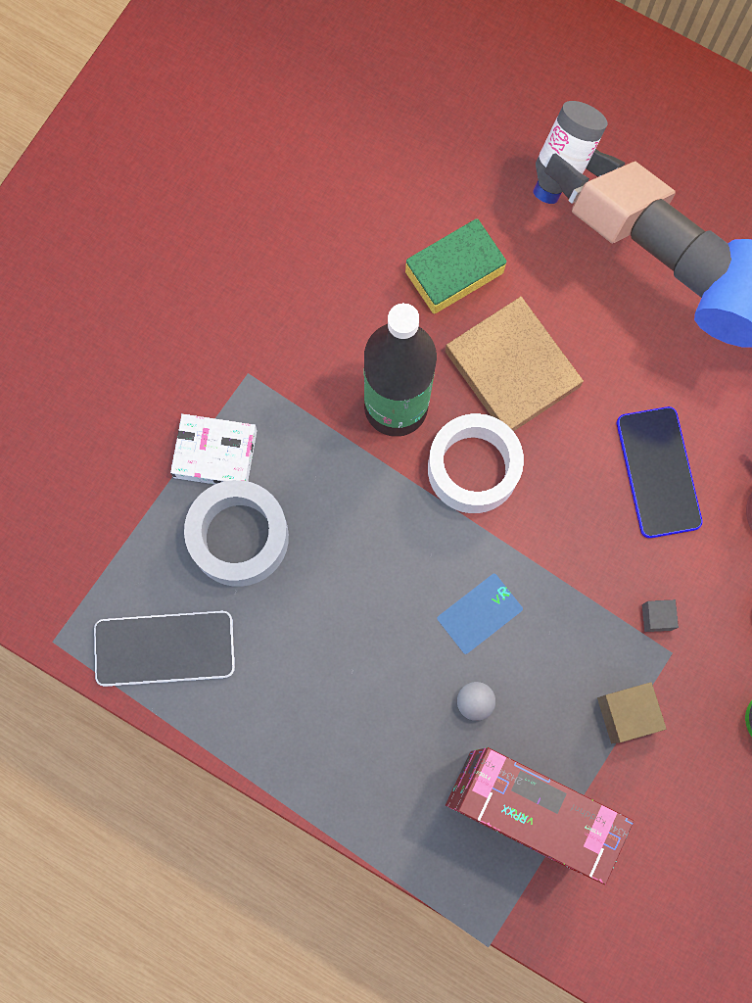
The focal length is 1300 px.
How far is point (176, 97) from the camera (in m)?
1.61
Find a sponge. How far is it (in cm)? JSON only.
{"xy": [455, 265], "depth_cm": 153.3}
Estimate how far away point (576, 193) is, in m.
1.36
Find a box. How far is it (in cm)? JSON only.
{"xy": [513, 364], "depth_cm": 151.8}
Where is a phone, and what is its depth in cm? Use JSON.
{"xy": [164, 648], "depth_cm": 146.5}
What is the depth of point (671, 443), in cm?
152.0
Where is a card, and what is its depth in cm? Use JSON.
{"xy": [480, 613], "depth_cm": 148.4}
